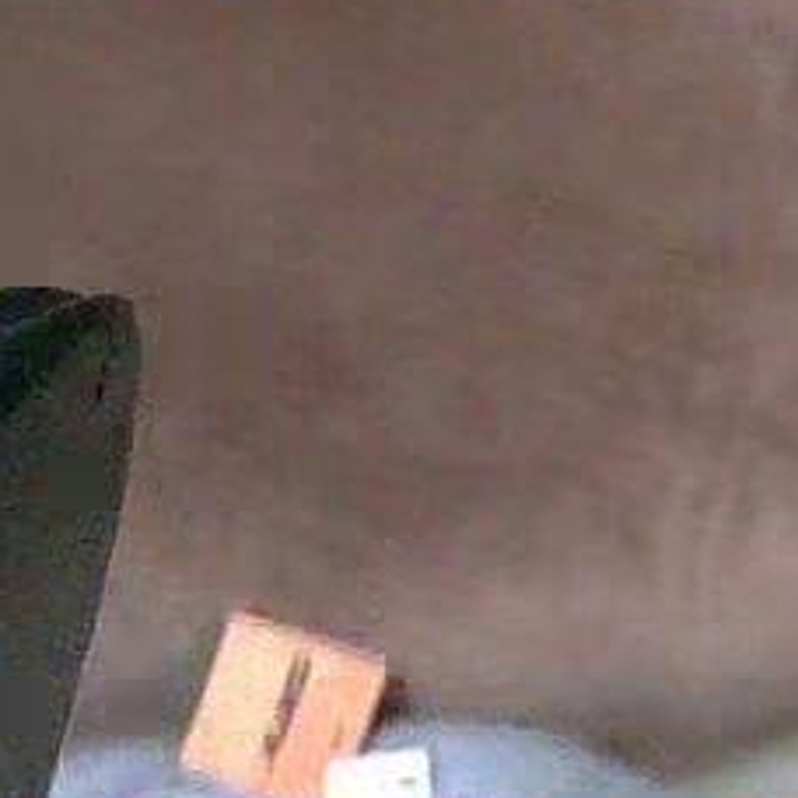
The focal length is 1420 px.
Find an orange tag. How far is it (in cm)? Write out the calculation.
Location: (292, 701)
Edge pixels: (207, 688), (362, 743)
Apparent size = sqrt((362 - 207)**2 + (743 - 688)**2) = 164 px
Physical size ~ 4.7 cm
Distance = focal length * physical size / apparent size = 1420 * 4.7 / 164 = 40.7 cm
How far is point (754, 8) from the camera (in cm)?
48.9
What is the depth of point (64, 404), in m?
0.088
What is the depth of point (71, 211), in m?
0.441
